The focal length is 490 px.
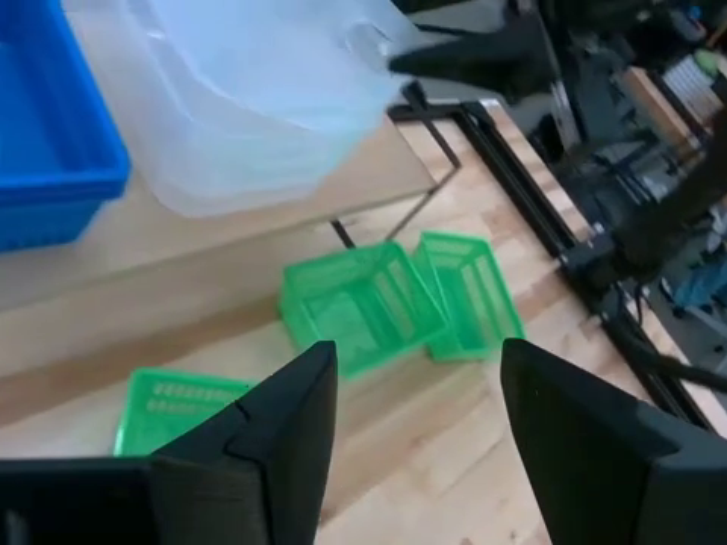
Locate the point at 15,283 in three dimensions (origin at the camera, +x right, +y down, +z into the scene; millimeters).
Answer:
(-163, 5, 232)

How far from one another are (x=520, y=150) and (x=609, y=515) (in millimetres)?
952

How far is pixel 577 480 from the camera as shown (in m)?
0.073

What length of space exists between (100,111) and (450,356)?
1.416ft

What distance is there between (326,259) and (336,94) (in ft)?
0.732

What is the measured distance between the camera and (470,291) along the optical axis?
62.0 cm

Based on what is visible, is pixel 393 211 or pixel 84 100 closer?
pixel 84 100

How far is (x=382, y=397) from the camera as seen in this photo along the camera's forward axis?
48.9 cm

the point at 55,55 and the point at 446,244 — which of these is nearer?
the point at 55,55

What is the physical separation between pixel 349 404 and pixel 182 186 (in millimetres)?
272

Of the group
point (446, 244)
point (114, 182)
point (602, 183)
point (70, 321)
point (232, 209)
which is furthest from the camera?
point (602, 183)

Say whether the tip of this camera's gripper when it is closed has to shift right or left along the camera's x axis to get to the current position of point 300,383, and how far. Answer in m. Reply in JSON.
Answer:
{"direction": "left", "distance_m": 0.023}

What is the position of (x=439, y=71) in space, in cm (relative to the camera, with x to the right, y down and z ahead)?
(4.1, -10.6, 25.9)

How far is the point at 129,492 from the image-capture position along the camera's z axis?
3.6 centimetres

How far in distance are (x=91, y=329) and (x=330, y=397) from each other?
13.84 inches

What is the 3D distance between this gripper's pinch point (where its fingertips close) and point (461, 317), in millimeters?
513

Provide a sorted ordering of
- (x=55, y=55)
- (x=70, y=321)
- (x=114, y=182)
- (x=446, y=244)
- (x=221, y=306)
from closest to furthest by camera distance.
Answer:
(x=114, y=182), (x=55, y=55), (x=70, y=321), (x=221, y=306), (x=446, y=244)

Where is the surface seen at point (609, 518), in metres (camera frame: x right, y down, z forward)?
(0.034, 0.034, 0.066)

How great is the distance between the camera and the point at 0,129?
25.3 cm

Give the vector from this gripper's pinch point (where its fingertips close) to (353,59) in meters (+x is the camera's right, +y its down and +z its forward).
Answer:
(-0.018, -0.133, 0.151)

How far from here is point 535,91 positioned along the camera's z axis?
0.867 feet

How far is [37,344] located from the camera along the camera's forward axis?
0.356 m

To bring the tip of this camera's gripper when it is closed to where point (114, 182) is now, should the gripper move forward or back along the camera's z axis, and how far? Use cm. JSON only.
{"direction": "forward", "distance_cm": 10.2}

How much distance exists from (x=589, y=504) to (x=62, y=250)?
26.3 centimetres

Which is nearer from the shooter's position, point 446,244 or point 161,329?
point 161,329

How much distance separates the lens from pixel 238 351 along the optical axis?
43.4cm

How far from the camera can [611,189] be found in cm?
282.6
